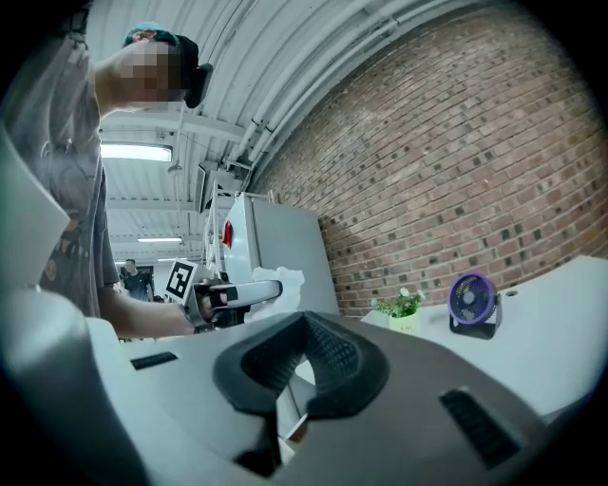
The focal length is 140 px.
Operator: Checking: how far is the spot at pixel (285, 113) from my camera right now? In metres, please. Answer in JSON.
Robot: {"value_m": 1.071}
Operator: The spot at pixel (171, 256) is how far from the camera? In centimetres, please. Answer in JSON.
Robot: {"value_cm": 332.1}
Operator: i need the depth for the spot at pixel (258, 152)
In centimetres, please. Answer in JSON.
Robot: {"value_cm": 145.0}
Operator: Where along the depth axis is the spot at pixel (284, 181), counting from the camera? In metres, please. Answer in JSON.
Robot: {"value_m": 1.441}
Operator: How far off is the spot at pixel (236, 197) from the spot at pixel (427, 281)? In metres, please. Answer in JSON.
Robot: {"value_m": 1.291}
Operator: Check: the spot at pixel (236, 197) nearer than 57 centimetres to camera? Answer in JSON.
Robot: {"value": false}
